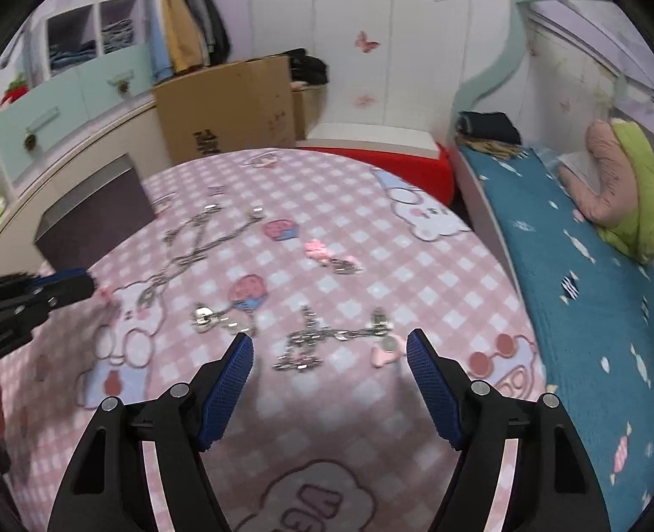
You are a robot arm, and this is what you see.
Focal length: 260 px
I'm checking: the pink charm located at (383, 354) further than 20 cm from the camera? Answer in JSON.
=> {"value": false}
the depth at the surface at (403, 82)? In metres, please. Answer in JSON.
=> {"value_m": 1.112}
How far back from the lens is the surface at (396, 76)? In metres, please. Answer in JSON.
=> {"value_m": 1.095}
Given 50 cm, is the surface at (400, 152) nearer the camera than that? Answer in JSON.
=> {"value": false}
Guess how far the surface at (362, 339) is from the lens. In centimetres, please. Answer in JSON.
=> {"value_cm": 14.9}
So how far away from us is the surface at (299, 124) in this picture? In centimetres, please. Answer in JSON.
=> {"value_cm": 111.0}
